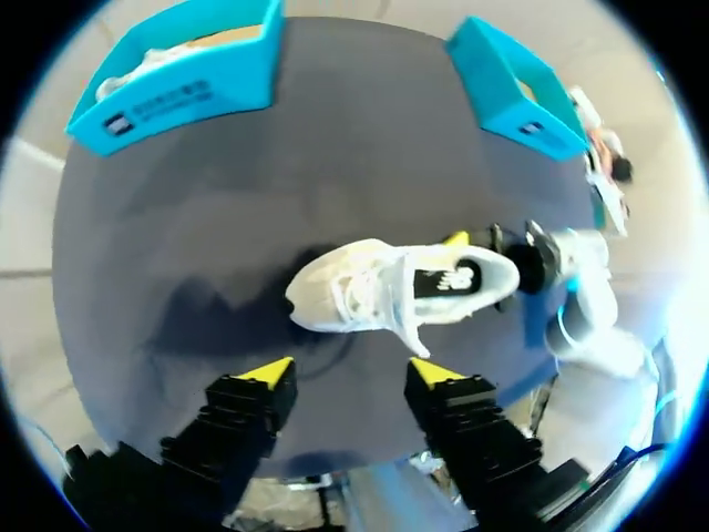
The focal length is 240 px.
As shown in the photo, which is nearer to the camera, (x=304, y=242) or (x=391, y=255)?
(x=391, y=255)

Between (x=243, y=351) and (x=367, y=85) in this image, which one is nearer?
(x=243, y=351)

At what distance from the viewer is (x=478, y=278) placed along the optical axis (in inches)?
12.38

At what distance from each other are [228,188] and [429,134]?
13.16 inches

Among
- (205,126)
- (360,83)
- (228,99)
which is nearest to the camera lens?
(228,99)

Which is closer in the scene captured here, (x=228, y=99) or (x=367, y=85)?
(x=228, y=99)

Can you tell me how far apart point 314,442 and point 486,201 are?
1.714ft

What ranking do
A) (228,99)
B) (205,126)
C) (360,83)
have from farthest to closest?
(360,83)
(205,126)
(228,99)

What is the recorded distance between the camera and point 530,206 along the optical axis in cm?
40.0

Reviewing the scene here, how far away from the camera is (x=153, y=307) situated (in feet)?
0.838

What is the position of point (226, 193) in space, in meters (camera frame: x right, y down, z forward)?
(-0.175, -0.108, 0.278)

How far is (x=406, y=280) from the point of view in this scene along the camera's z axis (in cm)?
22.1

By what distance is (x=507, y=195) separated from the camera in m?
0.382

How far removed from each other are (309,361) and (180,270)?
0.228m

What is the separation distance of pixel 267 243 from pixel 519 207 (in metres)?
0.483

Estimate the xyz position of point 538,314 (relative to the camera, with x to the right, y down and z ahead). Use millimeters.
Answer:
(435, 99, 414)

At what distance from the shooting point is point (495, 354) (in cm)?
38.3

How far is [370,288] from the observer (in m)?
0.238

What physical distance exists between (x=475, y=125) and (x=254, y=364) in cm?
58.7

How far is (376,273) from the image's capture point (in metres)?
0.243

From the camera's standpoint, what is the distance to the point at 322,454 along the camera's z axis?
0.314 metres

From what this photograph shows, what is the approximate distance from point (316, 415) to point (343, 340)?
13.3cm

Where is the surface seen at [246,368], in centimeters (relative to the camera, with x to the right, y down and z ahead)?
(-15.1, 13.8, 28.9)
